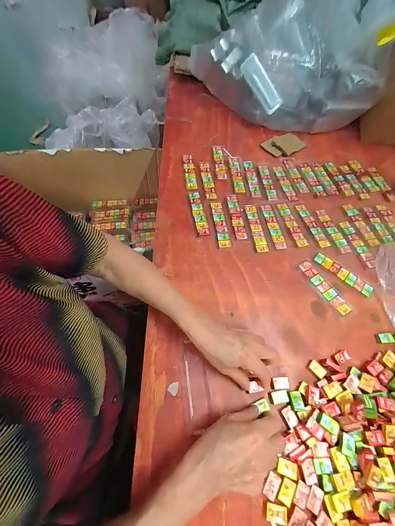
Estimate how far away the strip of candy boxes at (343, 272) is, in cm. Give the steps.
Edge pixels: (315, 255), (371, 293)
True size: about 13.6 cm
Size in pixels = sqrt((371 - 315)^2 + (293 - 255)^2) = 68 px
Focal length: about 220 px
Distance from the camera = focal length * true size / size in pixels = 220 * 13.6 / 68 = 44.0 cm
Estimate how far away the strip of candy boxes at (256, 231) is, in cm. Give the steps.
Edge pixels: (248, 205), (263, 252)
True size: about 10.8 cm
Size in pixels = sqrt((263 - 248)^2 + (252 - 205)^2) = 49 px
Distance from the camera = focal length * true size / size in pixels = 220 * 10.8 / 49 = 48.5 cm
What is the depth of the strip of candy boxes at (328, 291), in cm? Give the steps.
Edge pixels: (301, 262), (348, 314)
True size: about 13.4 cm
Size in pixels = sqrt((348 - 301)^2 + (314 - 262)^2) = 70 px
Distance from the camera = focal length * true size / size in pixels = 220 * 13.4 / 70 = 42.1 cm
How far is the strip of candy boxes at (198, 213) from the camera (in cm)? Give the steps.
Edge pixels: (192, 191), (204, 236)
True size: about 10.0 cm
Size in pixels = sqrt((204 - 192)^2 + (236 - 191)^2) = 47 px
Distance from the camera = focal length * true size / size in pixels = 220 * 10.0 / 47 = 46.8 cm
